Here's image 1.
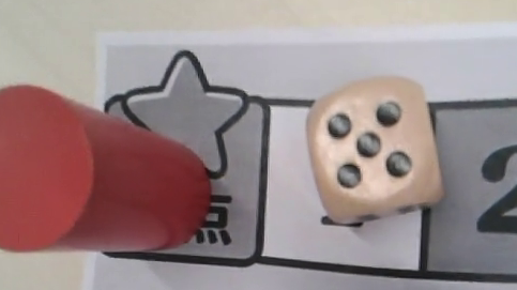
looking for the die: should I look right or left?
right
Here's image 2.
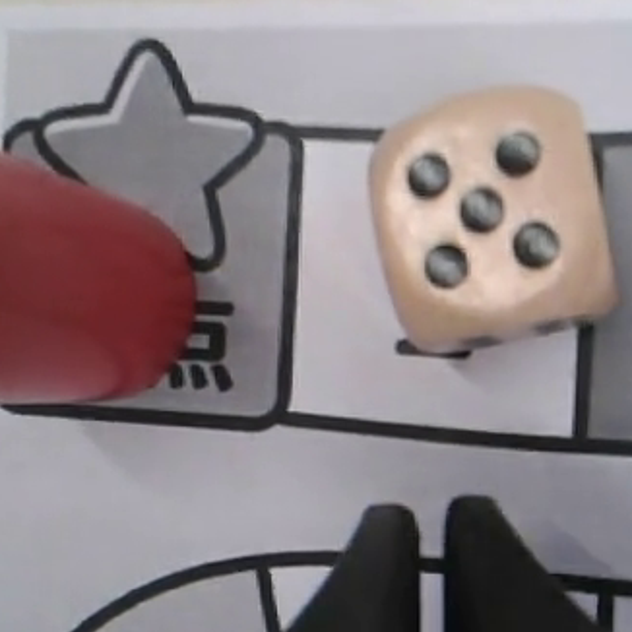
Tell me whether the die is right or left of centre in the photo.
right
